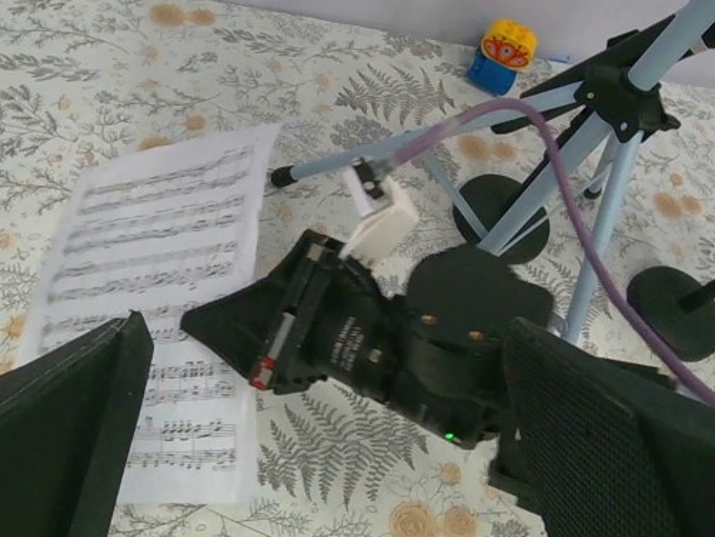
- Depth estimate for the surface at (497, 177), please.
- Approx. 27.3 inches.
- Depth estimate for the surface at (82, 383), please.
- Approx. 4.3 inches.
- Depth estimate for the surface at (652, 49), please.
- Approx. 15.4 inches.
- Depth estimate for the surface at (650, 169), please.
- Approx. 31.6 inches.
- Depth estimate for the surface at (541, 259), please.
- Approx. 26.6 inches.
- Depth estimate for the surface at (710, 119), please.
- Approx. 35.4 inches.
